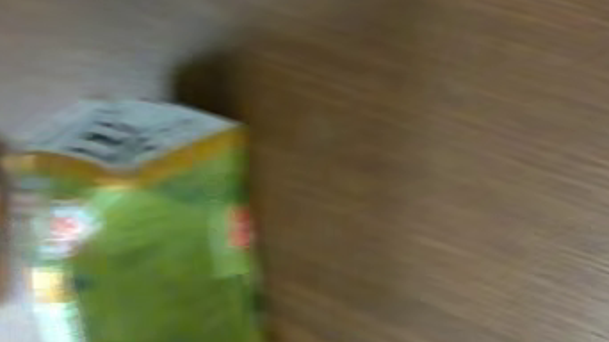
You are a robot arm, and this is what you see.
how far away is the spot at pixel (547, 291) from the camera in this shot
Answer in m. 0.159
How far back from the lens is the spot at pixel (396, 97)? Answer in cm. 16.1
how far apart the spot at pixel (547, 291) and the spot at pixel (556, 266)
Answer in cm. 0.9
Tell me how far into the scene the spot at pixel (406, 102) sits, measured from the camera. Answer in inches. 6.3
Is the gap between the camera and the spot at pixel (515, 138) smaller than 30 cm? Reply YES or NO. YES
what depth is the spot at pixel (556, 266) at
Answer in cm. 15.6
